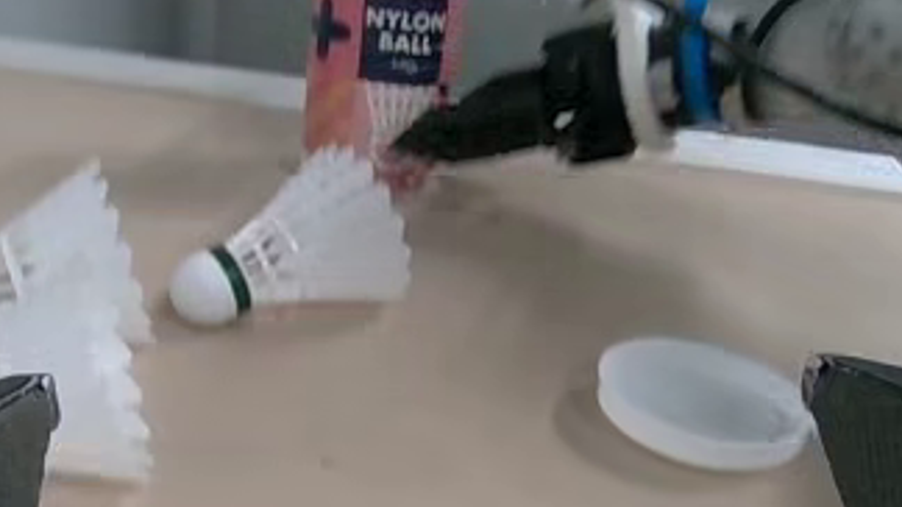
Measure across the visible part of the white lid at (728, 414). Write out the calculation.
Real size ≈ 6.4 cm
Endpoints: (600, 371), (803, 439)
Size in the image = sqrt((803 - 600)^2 + (439 - 371)^2) = 214 px
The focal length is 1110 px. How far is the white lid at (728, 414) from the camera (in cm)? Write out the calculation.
Depth = focal length * real size / size in the image = 1110 * 6.4 / 214 = 33.2 cm
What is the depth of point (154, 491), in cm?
28.3
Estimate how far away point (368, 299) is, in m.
0.401
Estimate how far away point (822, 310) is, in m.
0.440
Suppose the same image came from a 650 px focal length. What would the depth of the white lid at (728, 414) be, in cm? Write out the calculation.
Depth = focal length * real size / size in the image = 650 * 6.4 / 214 = 19.4 cm
